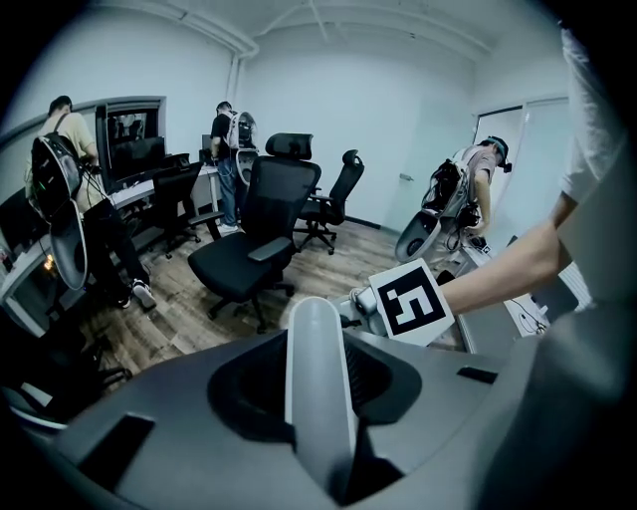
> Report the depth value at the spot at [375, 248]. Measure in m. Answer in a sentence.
The distance from the camera to the spot at [375, 248] comes out to 2.09 meters.
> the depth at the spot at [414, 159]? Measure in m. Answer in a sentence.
The camera depth at the spot at [414, 159] is 1.79 meters.
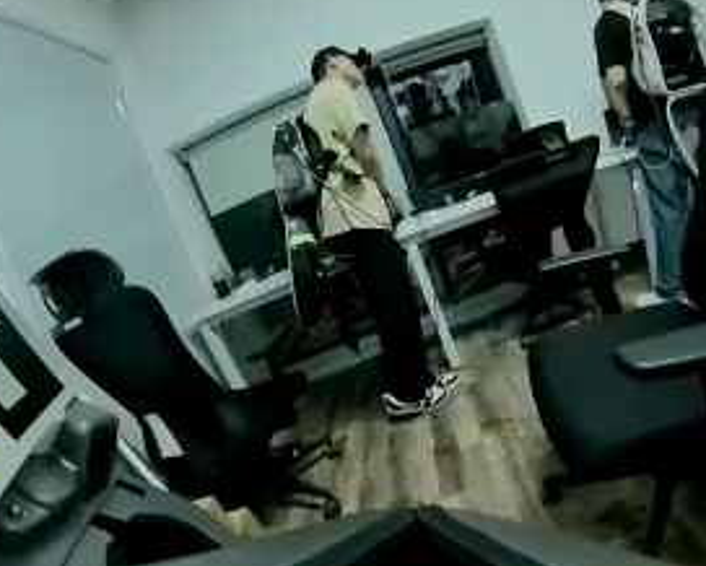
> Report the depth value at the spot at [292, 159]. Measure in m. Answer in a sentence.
The distance from the camera to the spot at [292, 159] comes out to 1.61 meters.
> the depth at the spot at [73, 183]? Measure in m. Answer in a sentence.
The camera depth at the spot at [73, 183] is 1.63 meters.
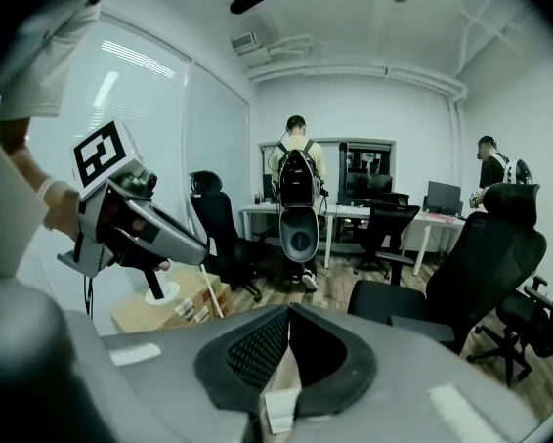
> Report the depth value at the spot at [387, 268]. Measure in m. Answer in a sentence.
The distance from the camera to the spot at [387, 268] comes out to 1.62 meters.
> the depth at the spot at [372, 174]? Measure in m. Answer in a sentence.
The camera depth at the spot at [372, 174] is 1.72 meters.
